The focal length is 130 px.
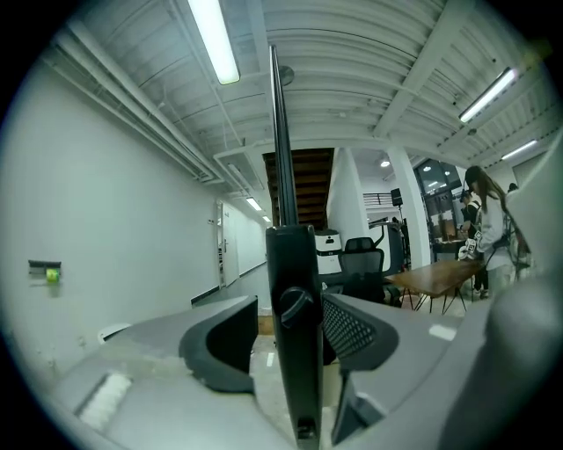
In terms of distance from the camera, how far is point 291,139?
68.00 inches

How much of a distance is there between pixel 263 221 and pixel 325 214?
285.1 cm

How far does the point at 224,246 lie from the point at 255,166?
202.2 centimetres

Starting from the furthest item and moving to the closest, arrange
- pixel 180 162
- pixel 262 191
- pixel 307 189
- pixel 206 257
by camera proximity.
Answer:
1. pixel 262 191
2. pixel 307 189
3. pixel 206 257
4. pixel 180 162

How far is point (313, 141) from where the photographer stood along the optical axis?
178.9cm

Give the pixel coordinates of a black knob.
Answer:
(295, 304)

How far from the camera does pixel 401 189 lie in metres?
1.72

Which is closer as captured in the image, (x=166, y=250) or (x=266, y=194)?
(x=166, y=250)

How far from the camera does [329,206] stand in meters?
3.06

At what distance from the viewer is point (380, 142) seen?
1701 mm

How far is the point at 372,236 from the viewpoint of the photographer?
197.3 cm

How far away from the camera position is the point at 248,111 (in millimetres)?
1416

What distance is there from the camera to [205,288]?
2229 mm

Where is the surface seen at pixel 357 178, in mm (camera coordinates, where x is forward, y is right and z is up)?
(1825, 1129, 741)

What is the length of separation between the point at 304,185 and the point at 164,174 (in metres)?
2.60

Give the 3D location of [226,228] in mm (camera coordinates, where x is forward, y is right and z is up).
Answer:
(3287, -1487, -51)

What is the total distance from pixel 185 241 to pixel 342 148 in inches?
122.55

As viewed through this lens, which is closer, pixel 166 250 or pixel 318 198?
pixel 166 250
